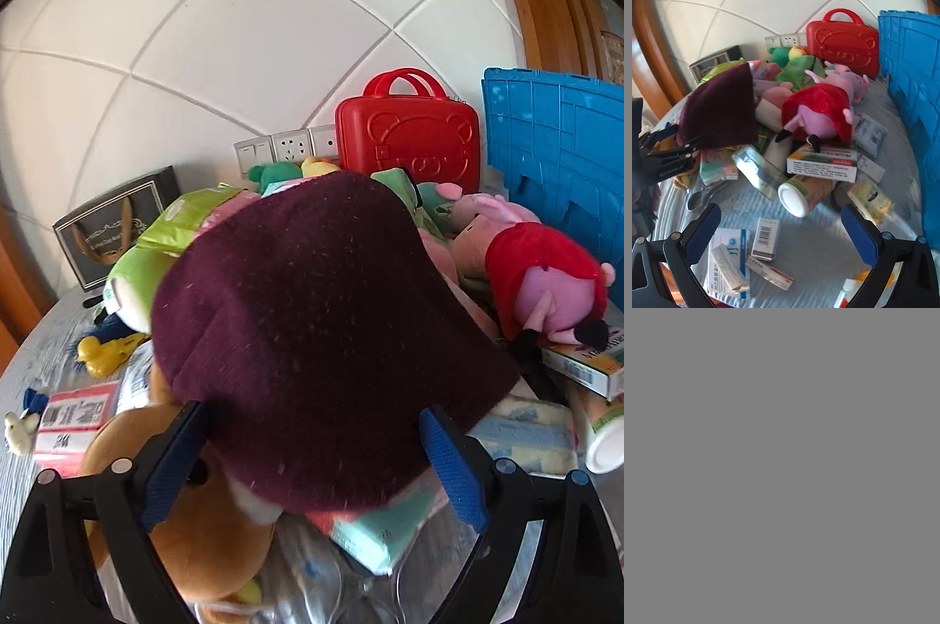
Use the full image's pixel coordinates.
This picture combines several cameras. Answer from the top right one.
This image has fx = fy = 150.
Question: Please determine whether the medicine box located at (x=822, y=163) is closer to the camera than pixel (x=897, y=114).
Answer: Yes.

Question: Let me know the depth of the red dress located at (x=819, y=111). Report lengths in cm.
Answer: 18.7 centimeters.

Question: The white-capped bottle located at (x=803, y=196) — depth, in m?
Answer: 0.167 meters.

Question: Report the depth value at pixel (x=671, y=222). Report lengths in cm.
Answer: 22.7 centimeters.

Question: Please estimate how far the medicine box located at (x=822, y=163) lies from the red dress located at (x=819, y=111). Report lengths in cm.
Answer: 7.4 centimeters.

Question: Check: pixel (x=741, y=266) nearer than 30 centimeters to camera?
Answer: Yes.

